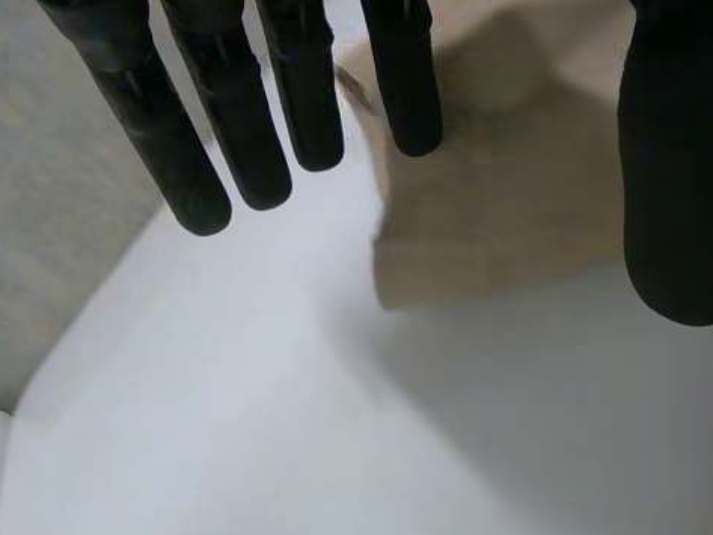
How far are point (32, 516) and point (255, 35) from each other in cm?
44.6

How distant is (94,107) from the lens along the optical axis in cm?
54.7

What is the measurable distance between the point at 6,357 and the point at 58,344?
4.7 centimetres

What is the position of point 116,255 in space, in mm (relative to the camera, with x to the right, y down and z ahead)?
(-234, -11, 597)

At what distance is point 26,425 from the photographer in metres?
0.54

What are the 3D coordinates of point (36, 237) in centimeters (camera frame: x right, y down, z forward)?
(-29.5, -2.7, 56.6)

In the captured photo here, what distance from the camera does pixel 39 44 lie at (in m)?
0.52

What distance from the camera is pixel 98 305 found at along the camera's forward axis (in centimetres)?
57.4

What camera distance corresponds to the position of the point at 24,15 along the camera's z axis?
50.4 centimetres

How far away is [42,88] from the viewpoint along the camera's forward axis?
52.7 cm

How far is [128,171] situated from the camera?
576 mm

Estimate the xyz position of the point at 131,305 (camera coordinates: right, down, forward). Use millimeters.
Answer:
(-188, 32, 510)

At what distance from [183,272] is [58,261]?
18.8cm

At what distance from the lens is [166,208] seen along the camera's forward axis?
22.92 inches

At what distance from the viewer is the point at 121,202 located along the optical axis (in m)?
0.58

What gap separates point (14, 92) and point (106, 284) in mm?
184
